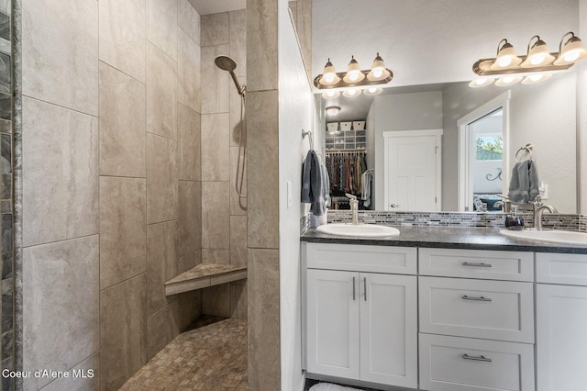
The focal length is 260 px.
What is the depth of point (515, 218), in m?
1.782
